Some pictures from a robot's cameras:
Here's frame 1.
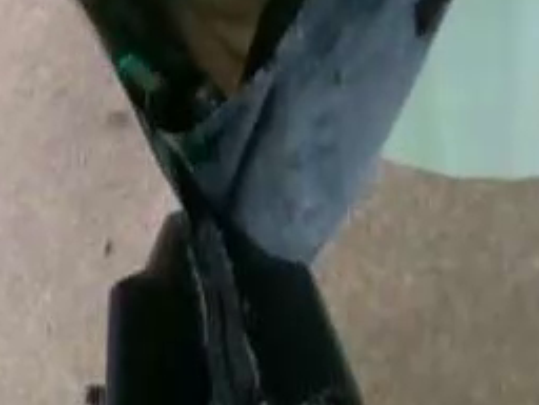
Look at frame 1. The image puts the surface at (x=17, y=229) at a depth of 480 millimetres.
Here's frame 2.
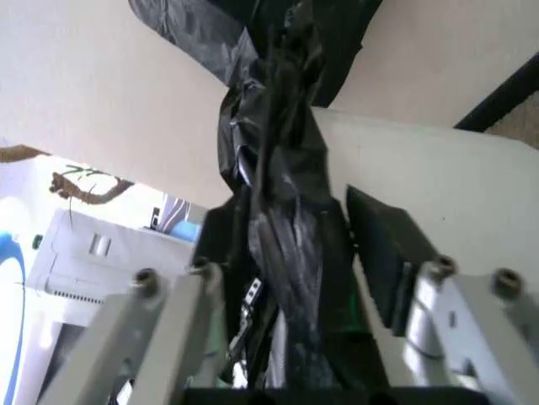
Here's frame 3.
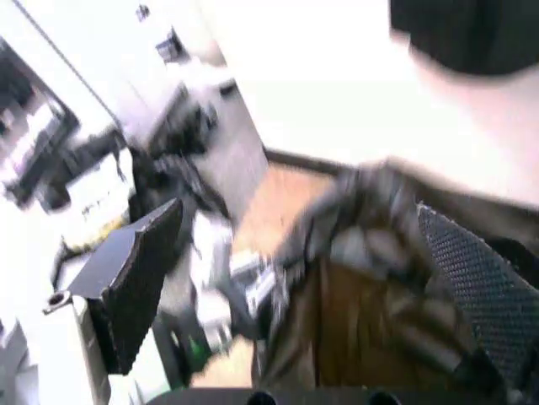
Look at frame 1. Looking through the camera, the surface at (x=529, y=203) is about 492 millimetres away.
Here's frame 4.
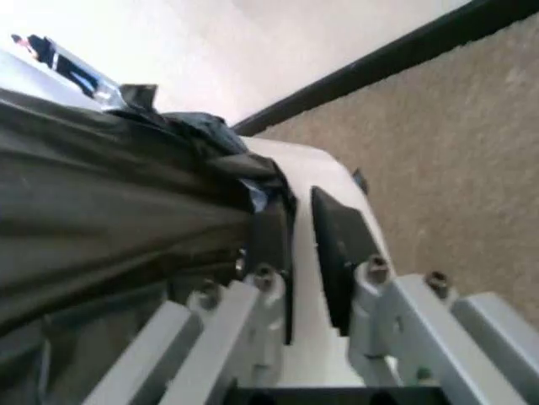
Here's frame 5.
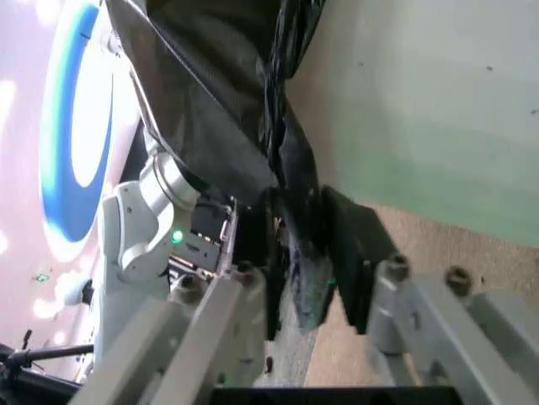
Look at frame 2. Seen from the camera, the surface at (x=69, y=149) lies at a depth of 697 millimetres.
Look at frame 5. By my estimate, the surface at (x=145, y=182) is 349 millimetres from the camera.
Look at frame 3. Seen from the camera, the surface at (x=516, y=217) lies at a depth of 529 millimetres.
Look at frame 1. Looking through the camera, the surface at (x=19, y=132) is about 514 millimetres away.
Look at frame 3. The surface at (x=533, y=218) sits 518 millimetres from the camera.
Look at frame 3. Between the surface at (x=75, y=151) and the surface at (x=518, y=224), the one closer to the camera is the surface at (x=518, y=224).
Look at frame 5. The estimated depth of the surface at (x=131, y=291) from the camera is 374 millimetres.
